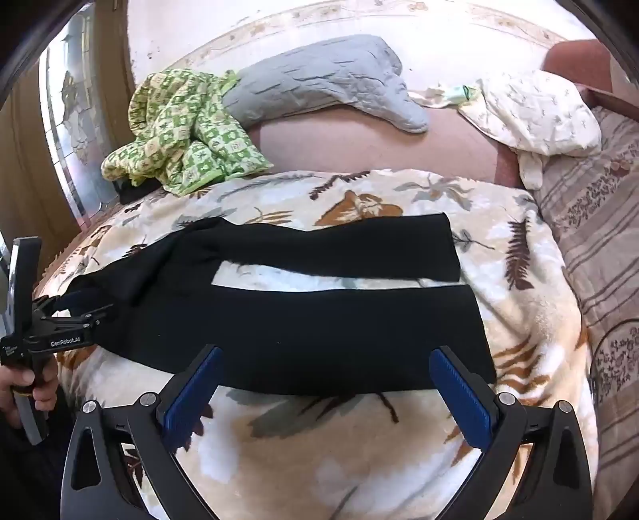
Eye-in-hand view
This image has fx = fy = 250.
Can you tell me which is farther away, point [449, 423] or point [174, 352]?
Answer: Point [174, 352].
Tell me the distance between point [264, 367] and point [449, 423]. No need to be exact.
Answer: 16 centimeters.
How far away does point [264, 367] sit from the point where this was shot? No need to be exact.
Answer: 20 centimeters.
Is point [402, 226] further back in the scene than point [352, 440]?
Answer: Yes.
